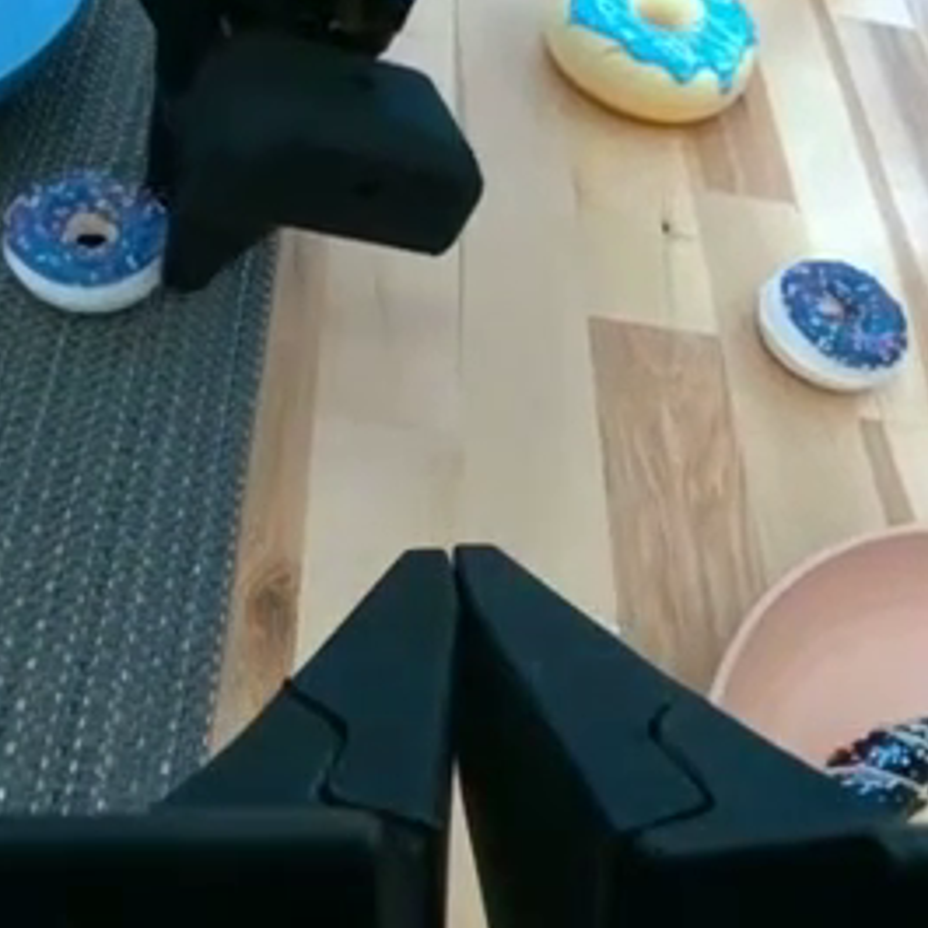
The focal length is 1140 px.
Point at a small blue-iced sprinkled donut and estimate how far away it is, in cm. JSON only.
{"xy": [653, 40], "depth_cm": 43.2}
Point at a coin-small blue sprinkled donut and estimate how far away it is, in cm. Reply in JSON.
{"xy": [831, 320], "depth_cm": 37.5}
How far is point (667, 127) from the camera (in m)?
0.445
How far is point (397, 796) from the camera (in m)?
0.061
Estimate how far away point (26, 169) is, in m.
0.366
